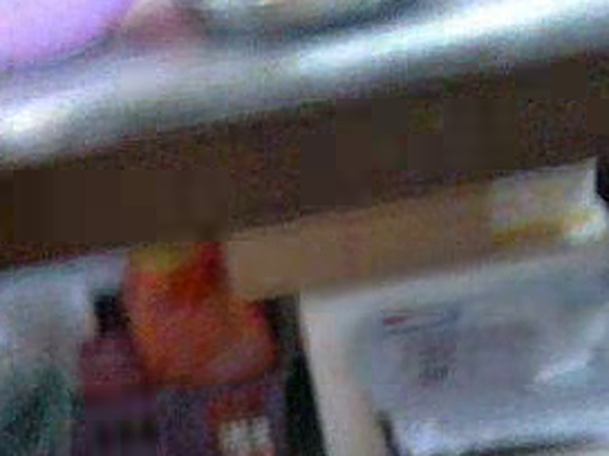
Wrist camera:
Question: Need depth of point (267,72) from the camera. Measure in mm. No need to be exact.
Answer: 443 mm

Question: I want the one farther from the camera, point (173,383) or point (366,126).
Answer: Point (173,383)

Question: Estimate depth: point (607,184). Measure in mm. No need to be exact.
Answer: 1108 mm

